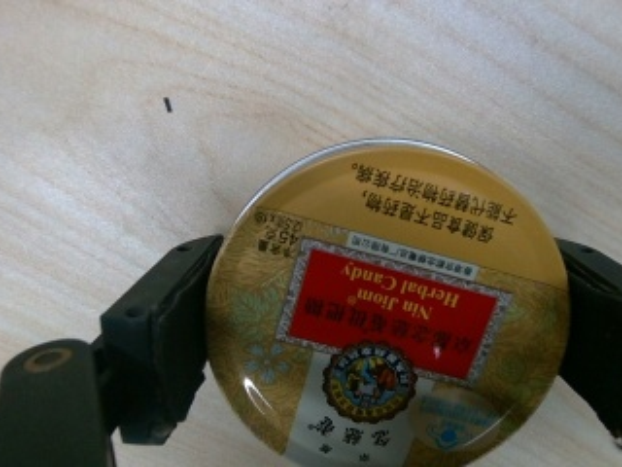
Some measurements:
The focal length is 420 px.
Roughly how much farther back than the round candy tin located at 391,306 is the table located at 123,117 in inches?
1.1 in
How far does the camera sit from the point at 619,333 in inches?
2.4 in
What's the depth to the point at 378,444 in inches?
3.3 in
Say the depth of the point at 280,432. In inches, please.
2.9 in
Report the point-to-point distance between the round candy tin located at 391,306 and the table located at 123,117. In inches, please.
2.8 in
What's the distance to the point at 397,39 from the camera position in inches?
3.5 in
